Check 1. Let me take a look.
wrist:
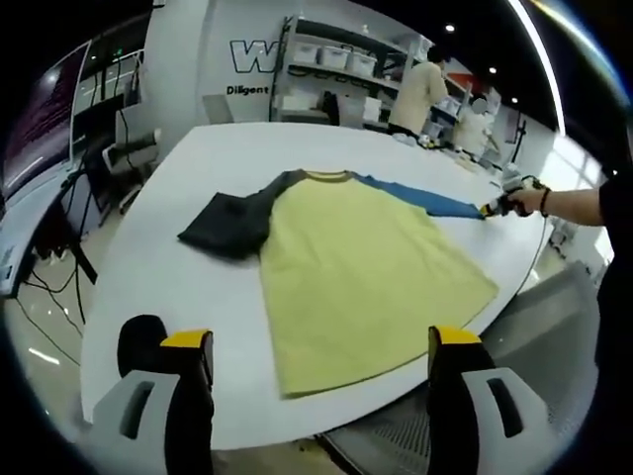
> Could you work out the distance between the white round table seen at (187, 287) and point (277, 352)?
5.2 inches.
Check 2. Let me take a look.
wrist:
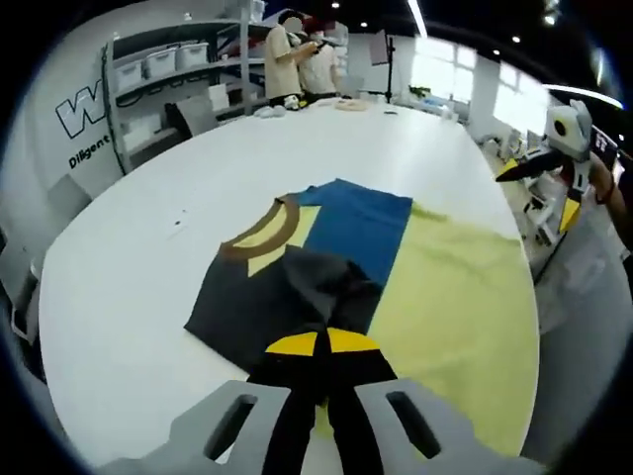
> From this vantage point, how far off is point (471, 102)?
129.3 inches.
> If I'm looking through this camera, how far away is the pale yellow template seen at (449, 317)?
7.4 inches.
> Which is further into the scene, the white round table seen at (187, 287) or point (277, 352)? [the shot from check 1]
The white round table seen at (187, 287).
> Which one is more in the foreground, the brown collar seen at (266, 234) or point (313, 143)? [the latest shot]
The brown collar seen at (266, 234).
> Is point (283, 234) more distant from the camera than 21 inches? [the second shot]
No.
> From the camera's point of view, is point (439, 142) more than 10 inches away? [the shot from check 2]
Yes.
